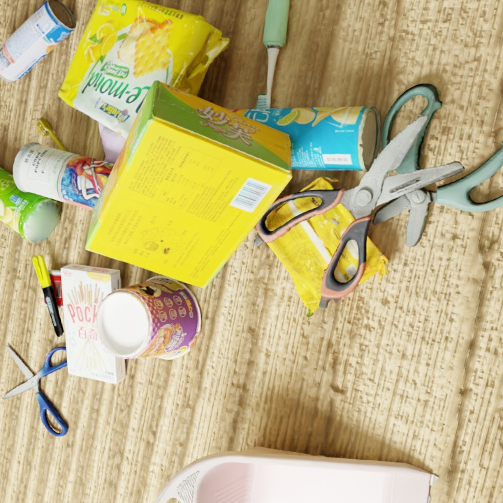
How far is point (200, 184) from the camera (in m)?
0.666
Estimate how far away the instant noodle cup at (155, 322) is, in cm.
80.6
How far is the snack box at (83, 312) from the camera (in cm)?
87.6
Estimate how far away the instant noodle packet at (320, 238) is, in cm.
71.0
